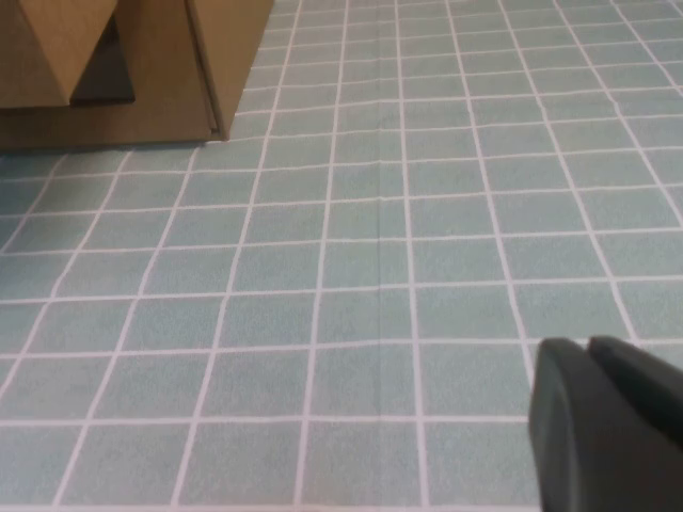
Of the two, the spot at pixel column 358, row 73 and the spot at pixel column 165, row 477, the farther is the spot at pixel column 358, row 73.
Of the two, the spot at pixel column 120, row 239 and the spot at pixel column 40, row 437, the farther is the spot at pixel column 120, row 239.
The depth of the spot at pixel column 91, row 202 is 42.0 cm.
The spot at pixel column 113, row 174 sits 44.4 cm from the camera.
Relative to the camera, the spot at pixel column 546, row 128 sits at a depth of 44.5 cm.
